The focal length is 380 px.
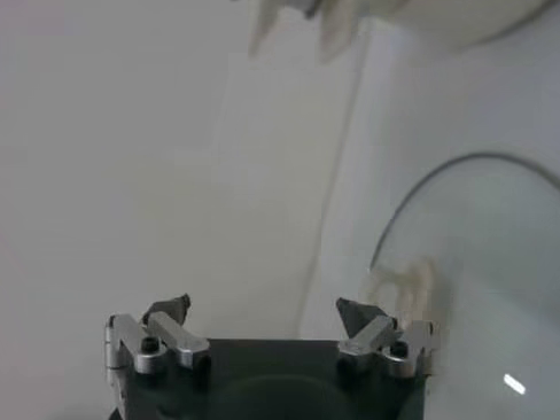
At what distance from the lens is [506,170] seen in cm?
27.2

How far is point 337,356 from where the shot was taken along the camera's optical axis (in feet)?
0.53

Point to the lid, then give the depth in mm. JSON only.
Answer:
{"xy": [523, 286], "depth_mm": 243}

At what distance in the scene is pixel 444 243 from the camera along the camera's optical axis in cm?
32.6

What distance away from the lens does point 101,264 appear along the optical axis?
0.67 metres

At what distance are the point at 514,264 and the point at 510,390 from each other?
0.251 ft

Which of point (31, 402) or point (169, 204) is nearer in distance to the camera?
point (169, 204)

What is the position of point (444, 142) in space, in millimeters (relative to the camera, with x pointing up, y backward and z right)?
(61, -356, 149)

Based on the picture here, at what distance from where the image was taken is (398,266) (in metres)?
0.38

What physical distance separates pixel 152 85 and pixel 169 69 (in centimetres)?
3.9

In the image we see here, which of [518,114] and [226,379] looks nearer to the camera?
[226,379]

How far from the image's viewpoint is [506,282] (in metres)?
0.26

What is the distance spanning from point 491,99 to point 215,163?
446 millimetres

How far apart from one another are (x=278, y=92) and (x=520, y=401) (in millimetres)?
533

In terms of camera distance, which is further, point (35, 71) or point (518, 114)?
point (35, 71)

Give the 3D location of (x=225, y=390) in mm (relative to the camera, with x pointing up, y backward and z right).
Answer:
(-65, -135, -20)

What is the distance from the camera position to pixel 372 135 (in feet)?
1.75

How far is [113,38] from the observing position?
0.59 meters
